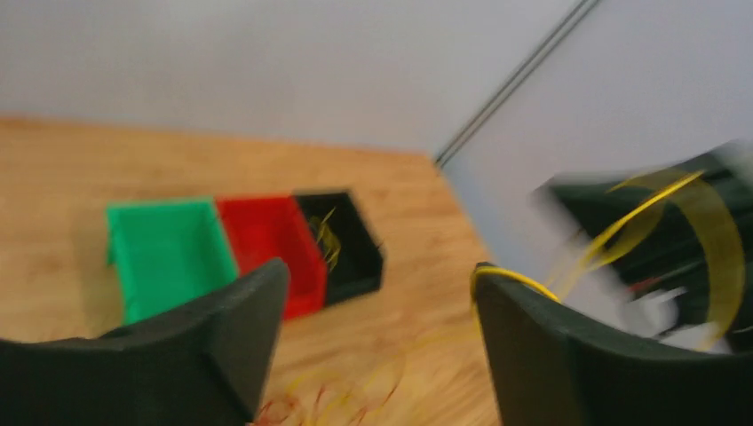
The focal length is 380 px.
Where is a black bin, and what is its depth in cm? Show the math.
Position in the image: (353, 271)
Endpoints: (329, 192), (358, 296)
Apparent size = √((358 − 329)² + (296 − 192)²) = 108 px
Real size ≈ 18.1 cm
Distance = focal length × real size ÷ apparent size = 380 × 18.1 ÷ 108 = 63.7 cm
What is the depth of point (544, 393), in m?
0.073
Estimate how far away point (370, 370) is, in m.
0.579
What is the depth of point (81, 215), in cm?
48.9
